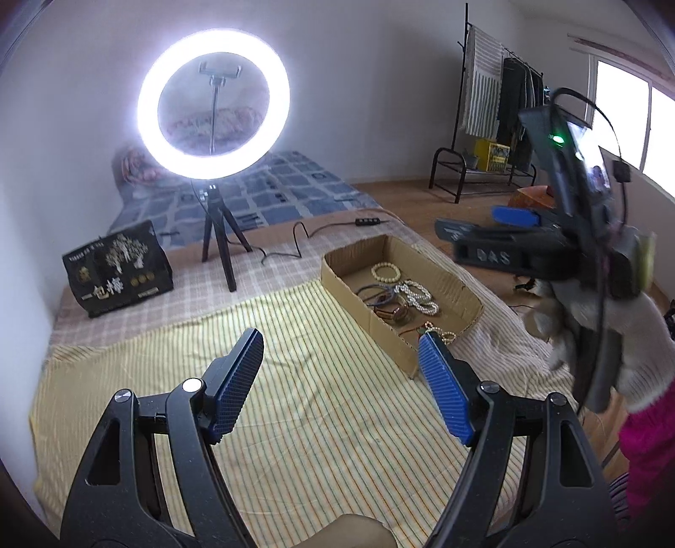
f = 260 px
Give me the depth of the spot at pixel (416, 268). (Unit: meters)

0.495 m

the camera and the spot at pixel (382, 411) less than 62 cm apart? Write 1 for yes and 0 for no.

1

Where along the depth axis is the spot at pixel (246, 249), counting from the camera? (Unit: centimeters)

58.1 cm

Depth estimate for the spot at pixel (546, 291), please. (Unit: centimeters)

15.0 cm

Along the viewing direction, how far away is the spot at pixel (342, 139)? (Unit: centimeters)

171.0 cm

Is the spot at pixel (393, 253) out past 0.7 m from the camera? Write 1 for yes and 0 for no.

0

